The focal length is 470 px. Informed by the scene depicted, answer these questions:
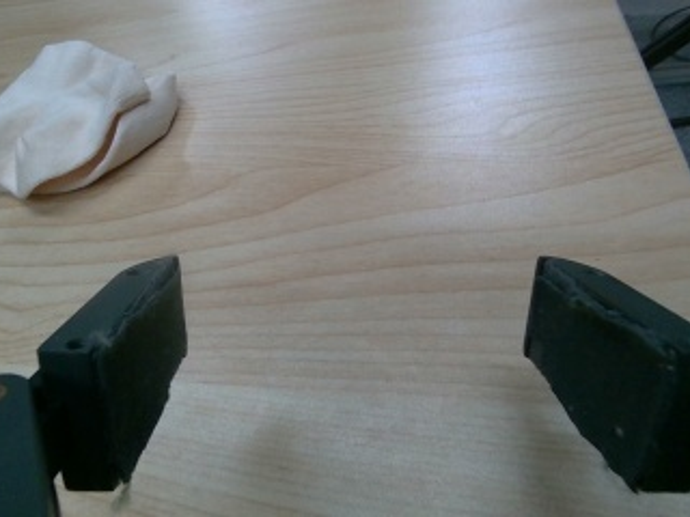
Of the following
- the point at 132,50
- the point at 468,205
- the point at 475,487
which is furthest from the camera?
the point at 132,50

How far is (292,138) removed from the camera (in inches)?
7.34

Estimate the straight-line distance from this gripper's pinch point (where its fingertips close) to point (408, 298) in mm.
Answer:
26

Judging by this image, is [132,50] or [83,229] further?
[132,50]

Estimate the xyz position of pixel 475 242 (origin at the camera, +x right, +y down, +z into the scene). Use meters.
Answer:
(0.038, -0.005, 0.141)

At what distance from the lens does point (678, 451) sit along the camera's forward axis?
0.07 meters

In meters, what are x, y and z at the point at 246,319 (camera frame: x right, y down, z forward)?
(-0.029, 0.018, 0.136)

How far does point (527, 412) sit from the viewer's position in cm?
10.9

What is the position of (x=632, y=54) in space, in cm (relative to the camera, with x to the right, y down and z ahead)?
(11.0, -7.8, 18.5)

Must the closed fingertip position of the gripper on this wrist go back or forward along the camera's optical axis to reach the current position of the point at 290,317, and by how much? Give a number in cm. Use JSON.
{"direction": "forward", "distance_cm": 2.2}

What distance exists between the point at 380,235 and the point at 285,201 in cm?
3.8

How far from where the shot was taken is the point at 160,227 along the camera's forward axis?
0.547ft

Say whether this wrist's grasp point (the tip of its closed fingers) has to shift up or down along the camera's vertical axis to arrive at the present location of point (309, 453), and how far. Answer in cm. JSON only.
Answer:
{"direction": "down", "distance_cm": 4.0}

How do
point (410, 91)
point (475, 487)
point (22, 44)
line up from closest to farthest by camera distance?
point (475, 487)
point (410, 91)
point (22, 44)

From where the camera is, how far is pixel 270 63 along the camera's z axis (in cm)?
22.7

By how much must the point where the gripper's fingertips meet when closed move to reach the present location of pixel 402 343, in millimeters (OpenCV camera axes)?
(13, 16, 12)

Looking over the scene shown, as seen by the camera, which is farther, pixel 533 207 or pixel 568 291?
pixel 533 207

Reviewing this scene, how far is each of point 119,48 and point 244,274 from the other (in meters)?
0.20

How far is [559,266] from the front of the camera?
8.8 centimetres

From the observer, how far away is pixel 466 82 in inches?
7.54

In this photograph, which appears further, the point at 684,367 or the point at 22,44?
the point at 22,44

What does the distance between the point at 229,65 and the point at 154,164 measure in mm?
75

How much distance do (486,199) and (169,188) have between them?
11.7cm

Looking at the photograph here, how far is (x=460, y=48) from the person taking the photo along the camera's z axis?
0.682 ft

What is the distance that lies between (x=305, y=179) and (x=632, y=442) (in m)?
0.13

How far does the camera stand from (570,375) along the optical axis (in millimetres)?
81

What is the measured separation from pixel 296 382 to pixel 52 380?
0.225ft
